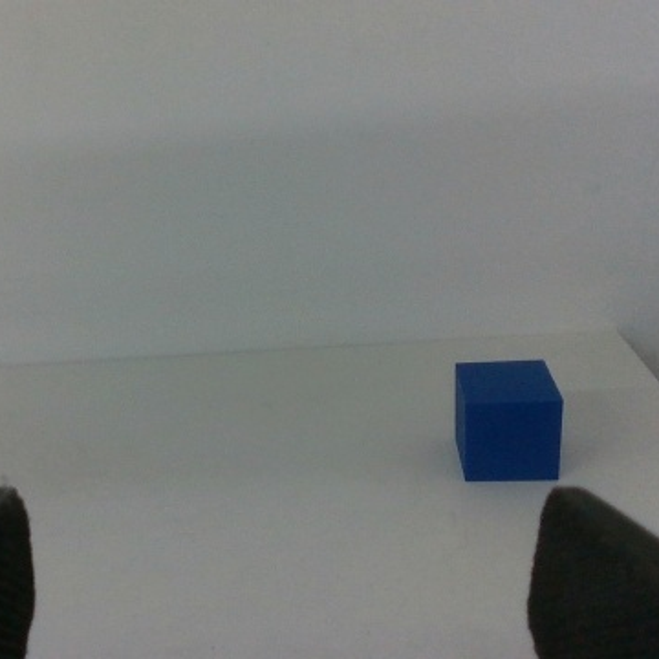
Am I, at my fingertips, closer than 15 cm to the blue cube?
[A] Yes
[B] No
-> [B]
